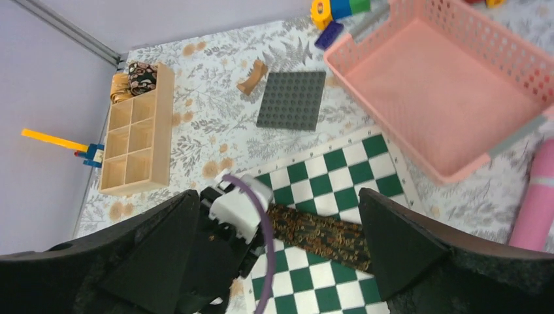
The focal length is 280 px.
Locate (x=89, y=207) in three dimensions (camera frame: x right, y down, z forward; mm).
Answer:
(-493, 122, 727)

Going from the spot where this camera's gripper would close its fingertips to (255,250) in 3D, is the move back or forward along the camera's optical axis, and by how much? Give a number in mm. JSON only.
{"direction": "forward", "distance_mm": 211}

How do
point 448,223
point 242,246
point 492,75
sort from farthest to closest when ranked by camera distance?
point 492,75 → point 448,223 → point 242,246

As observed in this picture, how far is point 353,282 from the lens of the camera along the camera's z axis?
449mm

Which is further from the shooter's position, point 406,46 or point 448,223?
point 406,46

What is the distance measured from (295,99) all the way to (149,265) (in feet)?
1.678

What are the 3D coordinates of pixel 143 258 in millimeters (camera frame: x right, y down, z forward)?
(-44, 31, 90)

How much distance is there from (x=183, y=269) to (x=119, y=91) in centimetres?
71.5

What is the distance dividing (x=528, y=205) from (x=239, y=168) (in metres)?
0.471

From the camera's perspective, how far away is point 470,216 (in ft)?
1.364

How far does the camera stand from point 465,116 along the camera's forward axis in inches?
17.88

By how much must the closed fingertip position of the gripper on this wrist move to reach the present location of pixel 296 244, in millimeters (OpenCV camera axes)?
(29, 129, 341)

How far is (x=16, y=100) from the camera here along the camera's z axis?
0.670 m

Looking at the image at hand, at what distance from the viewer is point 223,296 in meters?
0.250

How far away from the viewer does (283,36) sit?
2.113ft

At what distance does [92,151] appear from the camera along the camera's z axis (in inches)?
28.45

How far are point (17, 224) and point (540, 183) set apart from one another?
1.032 m

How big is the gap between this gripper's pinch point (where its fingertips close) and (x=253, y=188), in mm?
160

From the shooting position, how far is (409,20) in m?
0.525

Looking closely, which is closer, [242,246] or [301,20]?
[242,246]

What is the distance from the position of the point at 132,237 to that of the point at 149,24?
0.813 metres

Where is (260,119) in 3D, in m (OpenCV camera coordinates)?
(-0.041, -0.086, 0.596)

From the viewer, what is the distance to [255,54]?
661 millimetres

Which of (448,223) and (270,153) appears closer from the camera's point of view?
(448,223)

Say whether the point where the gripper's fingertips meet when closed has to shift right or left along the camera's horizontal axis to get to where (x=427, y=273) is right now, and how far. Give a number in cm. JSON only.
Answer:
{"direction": "right", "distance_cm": 4.3}

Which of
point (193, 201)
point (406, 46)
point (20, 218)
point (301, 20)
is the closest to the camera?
point (193, 201)

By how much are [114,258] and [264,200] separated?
0.231m
